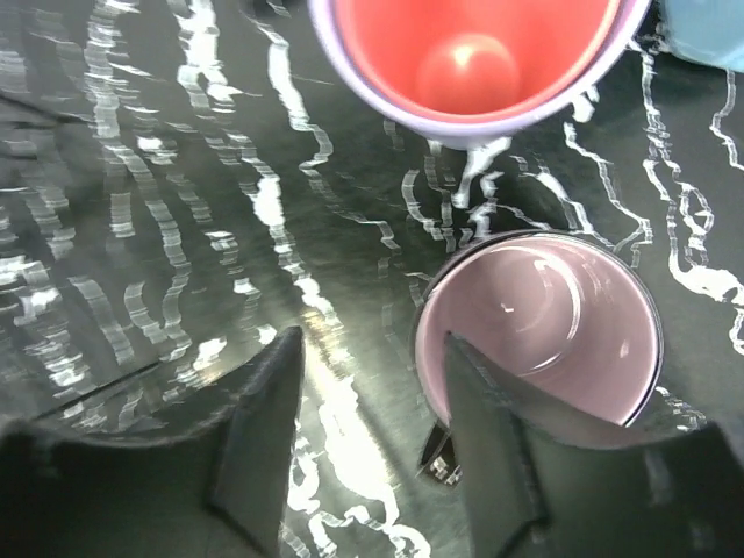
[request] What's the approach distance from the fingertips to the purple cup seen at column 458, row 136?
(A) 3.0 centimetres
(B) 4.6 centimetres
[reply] (A) 3.0 centimetres
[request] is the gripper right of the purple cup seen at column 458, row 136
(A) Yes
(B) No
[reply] (B) No
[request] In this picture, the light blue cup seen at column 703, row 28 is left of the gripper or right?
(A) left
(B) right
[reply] (B) right
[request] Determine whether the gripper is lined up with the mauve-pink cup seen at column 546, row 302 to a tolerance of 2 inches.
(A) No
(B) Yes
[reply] (A) No
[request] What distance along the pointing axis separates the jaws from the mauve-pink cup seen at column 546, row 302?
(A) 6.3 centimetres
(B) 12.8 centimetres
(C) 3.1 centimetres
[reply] (A) 6.3 centimetres
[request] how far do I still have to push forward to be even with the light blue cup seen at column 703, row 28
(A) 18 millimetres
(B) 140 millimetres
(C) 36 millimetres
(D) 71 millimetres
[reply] (B) 140 millimetres
